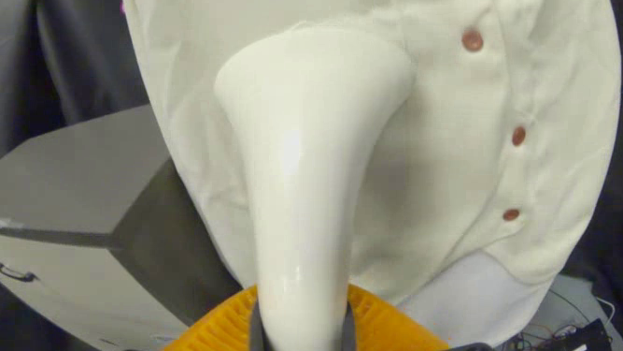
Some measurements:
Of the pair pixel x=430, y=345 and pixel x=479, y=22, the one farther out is pixel x=479, y=22.
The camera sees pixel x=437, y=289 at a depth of 25.5 cm.
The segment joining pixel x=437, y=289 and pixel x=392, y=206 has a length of 12.3 cm.
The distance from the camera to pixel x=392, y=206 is 21.5 cm.
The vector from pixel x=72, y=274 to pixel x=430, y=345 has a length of 31.6 cm.
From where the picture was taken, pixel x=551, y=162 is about 20.4 cm away.
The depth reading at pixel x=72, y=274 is 22.2 cm.
